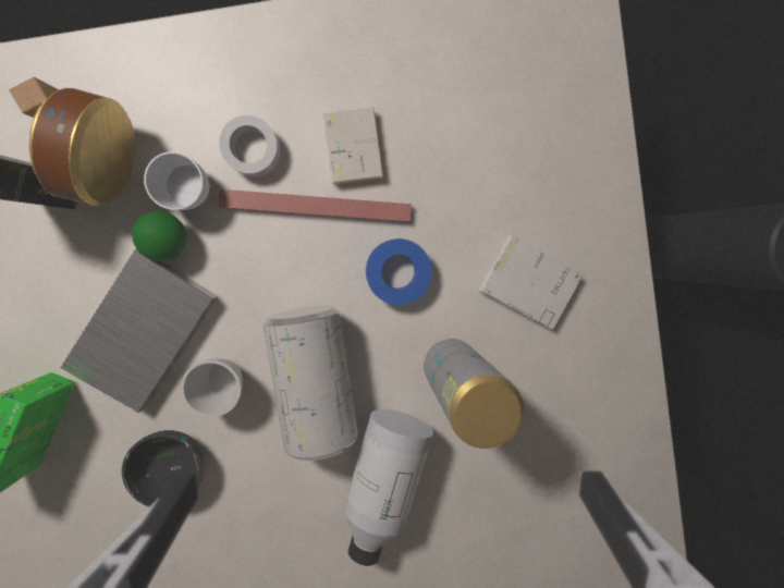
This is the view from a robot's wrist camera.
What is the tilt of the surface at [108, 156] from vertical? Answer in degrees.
0
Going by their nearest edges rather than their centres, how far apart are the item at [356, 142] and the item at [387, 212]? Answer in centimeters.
1.3
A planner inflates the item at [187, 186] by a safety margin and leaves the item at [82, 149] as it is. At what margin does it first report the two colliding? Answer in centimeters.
2.6
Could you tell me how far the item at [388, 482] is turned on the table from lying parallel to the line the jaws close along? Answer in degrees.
74
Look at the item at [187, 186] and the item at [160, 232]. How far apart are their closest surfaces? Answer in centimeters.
0.5
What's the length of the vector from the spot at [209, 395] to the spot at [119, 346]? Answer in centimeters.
8.9
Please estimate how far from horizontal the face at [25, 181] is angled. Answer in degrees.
90
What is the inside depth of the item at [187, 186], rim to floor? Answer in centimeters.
3.1
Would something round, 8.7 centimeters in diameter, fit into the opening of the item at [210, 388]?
No.
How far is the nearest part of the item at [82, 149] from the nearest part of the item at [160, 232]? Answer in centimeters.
2.5
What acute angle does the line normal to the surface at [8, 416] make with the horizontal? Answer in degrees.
90
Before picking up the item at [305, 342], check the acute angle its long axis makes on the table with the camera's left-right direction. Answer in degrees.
82
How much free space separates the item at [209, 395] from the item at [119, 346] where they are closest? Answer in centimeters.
2.3
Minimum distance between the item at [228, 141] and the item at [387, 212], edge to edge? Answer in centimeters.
1.4
